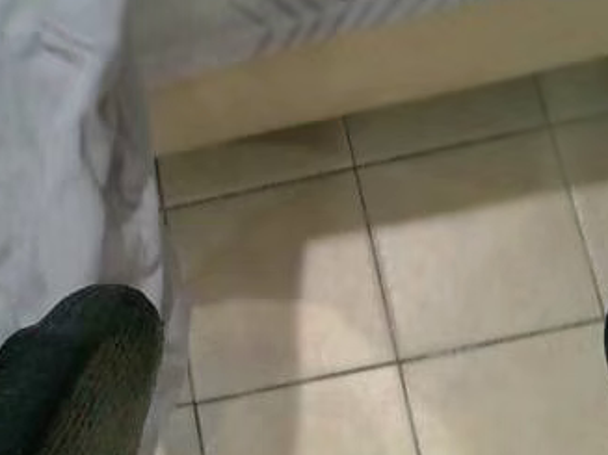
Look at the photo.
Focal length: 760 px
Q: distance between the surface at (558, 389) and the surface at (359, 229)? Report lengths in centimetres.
23.7 cm or so.

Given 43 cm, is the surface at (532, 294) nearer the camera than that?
nope

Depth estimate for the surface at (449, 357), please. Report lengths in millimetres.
It's 693 mm away.

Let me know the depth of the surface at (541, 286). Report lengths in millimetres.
Around 701 mm.

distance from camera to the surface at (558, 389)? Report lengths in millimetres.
Maybe 673 mm.

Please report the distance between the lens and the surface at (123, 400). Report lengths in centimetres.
Its depth is about 8.8 cm.

